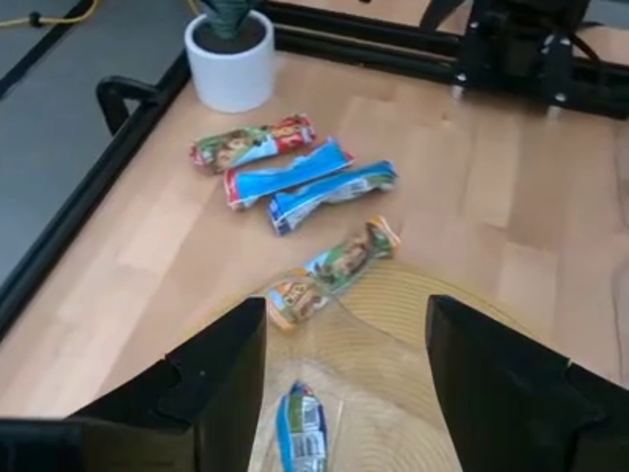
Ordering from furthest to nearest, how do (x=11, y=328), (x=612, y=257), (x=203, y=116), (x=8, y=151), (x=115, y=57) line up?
(x=115, y=57) → (x=8, y=151) → (x=203, y=116) → (x=612, y=257) → (x=11, y=328)

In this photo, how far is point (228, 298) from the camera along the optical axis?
0.44m

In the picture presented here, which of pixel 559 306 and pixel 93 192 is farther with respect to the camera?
pixel 93 192

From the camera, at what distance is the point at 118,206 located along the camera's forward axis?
494mm

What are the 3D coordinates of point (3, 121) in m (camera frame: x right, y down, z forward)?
(-1.174, -0.433, 1.838)

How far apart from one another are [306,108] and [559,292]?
32.3 cm

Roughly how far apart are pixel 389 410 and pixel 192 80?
1.436 feet

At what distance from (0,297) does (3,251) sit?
1.30m

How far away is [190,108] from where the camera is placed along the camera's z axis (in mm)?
578

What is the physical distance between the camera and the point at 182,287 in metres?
0.44

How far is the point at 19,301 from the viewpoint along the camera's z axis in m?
0.42

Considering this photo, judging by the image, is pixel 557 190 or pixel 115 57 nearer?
pixel 557 190

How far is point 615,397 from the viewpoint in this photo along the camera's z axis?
65 millimetres

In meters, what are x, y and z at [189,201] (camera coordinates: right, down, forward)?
(-0.126, -0.034, 0.499)

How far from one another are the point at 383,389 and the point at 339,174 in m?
0.21

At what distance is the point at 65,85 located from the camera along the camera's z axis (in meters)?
1.95

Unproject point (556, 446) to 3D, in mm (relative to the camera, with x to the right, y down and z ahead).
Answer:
(27, 24, 59)

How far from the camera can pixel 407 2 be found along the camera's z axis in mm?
703

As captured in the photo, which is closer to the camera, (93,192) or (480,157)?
(93,192)

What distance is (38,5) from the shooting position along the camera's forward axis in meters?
2.28

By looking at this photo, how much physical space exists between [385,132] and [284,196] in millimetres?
155

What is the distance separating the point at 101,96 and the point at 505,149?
1.484ft

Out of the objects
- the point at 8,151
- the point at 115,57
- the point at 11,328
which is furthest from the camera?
the point at 115,57
